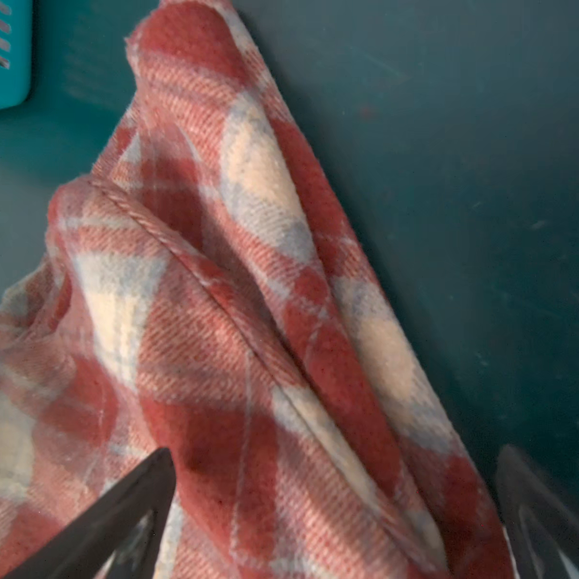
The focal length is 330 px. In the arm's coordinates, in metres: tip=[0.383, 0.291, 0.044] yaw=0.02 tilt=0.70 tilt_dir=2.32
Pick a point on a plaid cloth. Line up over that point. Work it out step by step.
Plaid cloth: pixel (197, 328)
Spot straight below the gripper: (328, 466)
Offset right in the image ≈ -0.034 m
Offset up in the image ≈ 0.038 m
Image right, in the arm's axes = (cos(yaw), sin(yaw)) = (cos(0.02), sin(0.02)) = (1.000, 0.020)
Image up, in the arm's axes = (-sin(yaw), cos(yaw)) = (-0.020, 1.000)
Move = offset right * image right + offset up * image up = -0.034 * (1.000, 0.020) + 0.038 * (-0.020, 1.000) = (-0.035, 0.037) m
Target = tip + move = (0.383, 0.291) + (-0.035, 0.037) = (0.348, 0.328) m
Length of the move = sqrt((-0.035)^2 + 0.037^2) = 0.051 m
Already lined up (within 0.02 m)? 0.051 >= 0.02, so no
